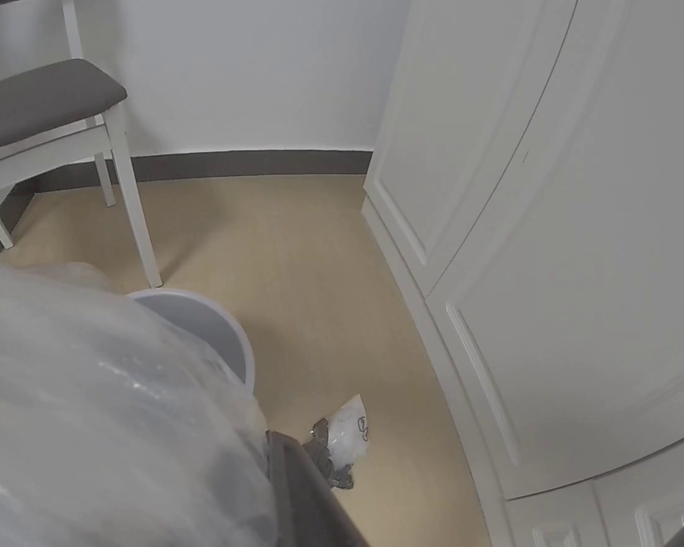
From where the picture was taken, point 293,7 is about 0.652 metres away.
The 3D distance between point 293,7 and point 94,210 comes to 0.790 metres.
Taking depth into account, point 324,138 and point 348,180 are 0.175 metres apart.
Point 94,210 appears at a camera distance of 0.731 metres.
